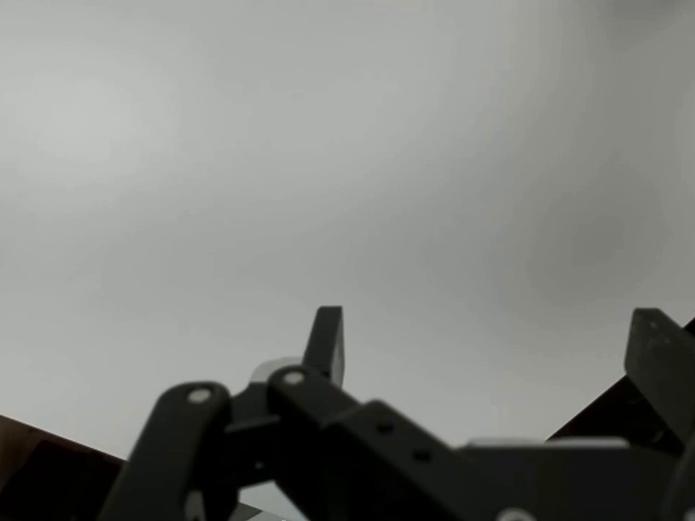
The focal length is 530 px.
- In terms of distance to the camera, which is greater: the surface at (289, 174) or the surface at (187, 451)?
(A) the surface at (187, 451) (B) the surface at (289, 174)
- B
- Any idea how far the surface at (501, 31) is from the surface at (255, 271)?
(A) 809 mm (B) 458 mm (C) 259 mm (D) 1428 mm
- C
- Which is more close to camera, the surface at (436, 71) or the surface at (255, 271)?
(A) the surface at (255, 271) (B) the surface at (436, 71)
- B
- Given 700 mm, is the surface at (501, 31) nearer the camera than that?
(A) No (B) Yes
- B
- How far back from the lens is the surface at (643, 134)?
(A) 81 mm (B) 169 mm (C) 355 mm
- C
